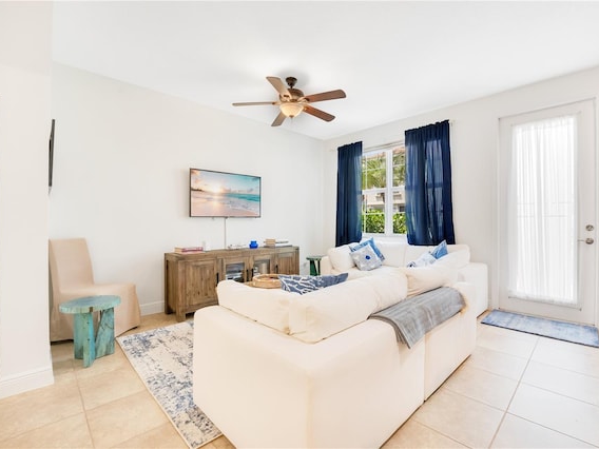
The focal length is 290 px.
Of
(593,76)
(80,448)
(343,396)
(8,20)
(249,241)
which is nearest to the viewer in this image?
(343,396)

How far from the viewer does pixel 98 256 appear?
11.0 feet

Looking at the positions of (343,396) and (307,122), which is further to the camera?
(307,122)

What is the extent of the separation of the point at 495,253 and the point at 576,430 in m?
2.44

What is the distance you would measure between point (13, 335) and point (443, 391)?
283cm

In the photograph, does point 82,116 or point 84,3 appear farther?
point 82,116

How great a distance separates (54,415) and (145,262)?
208cm

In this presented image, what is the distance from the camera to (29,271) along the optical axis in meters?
2.05

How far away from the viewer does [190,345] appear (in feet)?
8.79

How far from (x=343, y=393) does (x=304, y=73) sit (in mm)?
3050

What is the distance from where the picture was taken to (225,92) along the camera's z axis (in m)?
3.69

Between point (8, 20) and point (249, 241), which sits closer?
point (8, 20)

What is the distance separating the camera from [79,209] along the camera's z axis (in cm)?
323

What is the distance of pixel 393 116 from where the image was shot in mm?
4424

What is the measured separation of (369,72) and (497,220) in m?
2.40

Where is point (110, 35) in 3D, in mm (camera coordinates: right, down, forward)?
(-1642, -1652, 2635)

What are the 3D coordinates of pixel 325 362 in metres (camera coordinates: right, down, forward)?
(0.10, 0.51, 1.07)

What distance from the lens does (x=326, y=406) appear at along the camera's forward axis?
1.05 metres

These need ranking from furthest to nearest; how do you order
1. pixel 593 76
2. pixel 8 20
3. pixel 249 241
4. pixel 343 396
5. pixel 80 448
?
pixel 249 241 > pixel 593 76 > pixel 8 20 > pixel 80 448 > pixel 343 396

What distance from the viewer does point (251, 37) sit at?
8.43 feet

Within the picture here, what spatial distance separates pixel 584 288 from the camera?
117 inches

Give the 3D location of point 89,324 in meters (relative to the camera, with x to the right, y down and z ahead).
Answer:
(-1.64, 0.78, 2.37)

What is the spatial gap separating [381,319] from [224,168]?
140 inches
